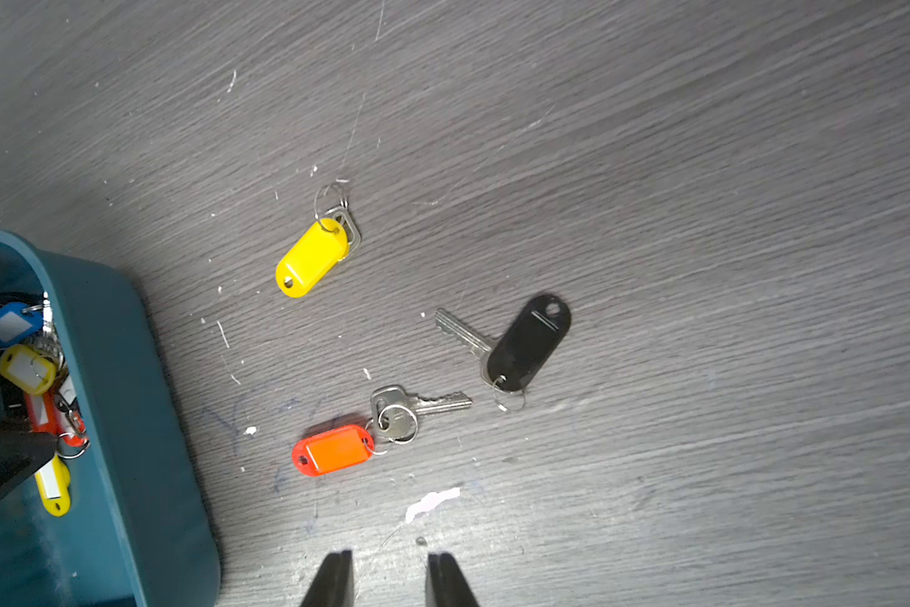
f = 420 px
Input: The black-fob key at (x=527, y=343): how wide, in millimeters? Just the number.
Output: 23
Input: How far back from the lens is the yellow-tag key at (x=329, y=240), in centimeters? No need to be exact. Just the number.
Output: 22
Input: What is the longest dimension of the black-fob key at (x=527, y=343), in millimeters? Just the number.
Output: 50
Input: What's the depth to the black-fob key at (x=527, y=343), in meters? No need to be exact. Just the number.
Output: 0.20
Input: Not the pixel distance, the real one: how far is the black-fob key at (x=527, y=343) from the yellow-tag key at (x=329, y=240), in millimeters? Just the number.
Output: 114
